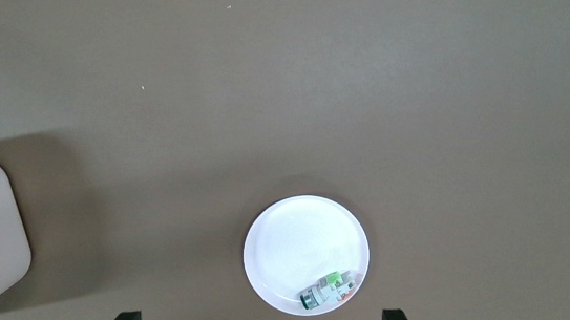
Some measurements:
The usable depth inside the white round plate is 1.2 centimetres.
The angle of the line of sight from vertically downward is 7°.
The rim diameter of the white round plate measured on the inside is 17.1 centimetres.
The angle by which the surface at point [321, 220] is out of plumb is 87°.
